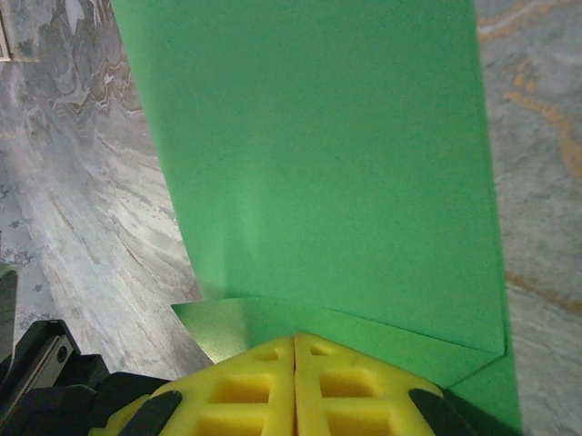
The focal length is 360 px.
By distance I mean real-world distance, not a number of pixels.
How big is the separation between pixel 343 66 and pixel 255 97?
25 millimetres

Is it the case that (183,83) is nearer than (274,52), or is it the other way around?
(274,52)

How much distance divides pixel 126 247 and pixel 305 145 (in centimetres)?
14.9

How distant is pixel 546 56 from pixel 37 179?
16.50 inches

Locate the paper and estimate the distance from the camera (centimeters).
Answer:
[309, 154], 7.3 centimeters

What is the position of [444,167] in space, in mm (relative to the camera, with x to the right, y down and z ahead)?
(23, -8, 53)

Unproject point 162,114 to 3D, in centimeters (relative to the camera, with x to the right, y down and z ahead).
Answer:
(-4.2, -3.3, 11.4)

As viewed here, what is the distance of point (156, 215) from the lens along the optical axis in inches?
5.63

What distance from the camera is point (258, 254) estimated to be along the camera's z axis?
97 mm

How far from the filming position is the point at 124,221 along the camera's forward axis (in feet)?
0.584

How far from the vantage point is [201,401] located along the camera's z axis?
0.202 feet

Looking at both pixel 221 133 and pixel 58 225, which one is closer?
pixel 221 133

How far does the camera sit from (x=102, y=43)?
5.28 inches

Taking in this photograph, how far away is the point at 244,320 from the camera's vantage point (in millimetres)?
112

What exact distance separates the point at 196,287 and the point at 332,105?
94 millimetres

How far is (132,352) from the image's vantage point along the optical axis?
0.257 meters

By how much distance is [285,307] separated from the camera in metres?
0.094

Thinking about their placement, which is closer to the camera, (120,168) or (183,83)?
(183,83)
